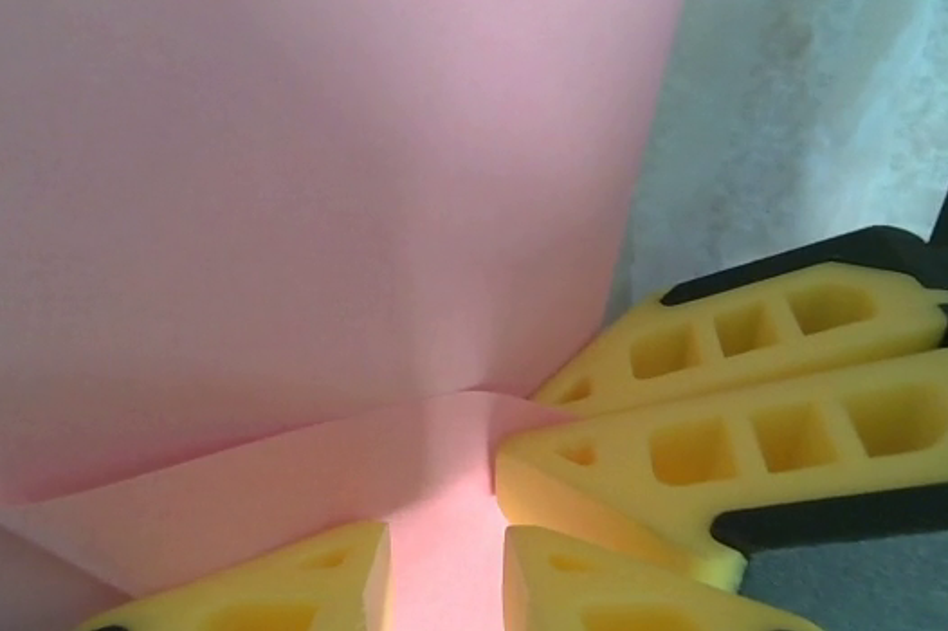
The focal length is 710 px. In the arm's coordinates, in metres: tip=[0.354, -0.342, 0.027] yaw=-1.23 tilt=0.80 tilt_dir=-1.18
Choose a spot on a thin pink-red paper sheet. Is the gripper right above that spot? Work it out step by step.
Thin pink-red paper sheet: pixel (283, 139)
Where the gripper would land: (401, 523)
Error right in the picture ≈ -0.012 m
Error up in the picture ≈ 0.055 m
Picture right, in the arm's axes = (cos(yaw), sin(yaw)) = (cos(-1.23), sin(-1.23)) = (0.334, -0.942)
Picture up, in the arm's axes = (-sin(yaw), cos(yaw)) = (0.942, 0.334)
Move = error right × picture right + error up × picture up = -0.012 × (0.334, -0.942) + 0.055 × (0.942, 0.334) = (0.048, 0.030) m
Target = tip + move = (0.354, -0.342) + (0.048, 0.030) = (0.402, -0.312) m
Length of the move = √(0.048² + 0.030²) = 0.057 m
Lined up (within 0.02 m)? 0.057 ≥ 0.02, so no
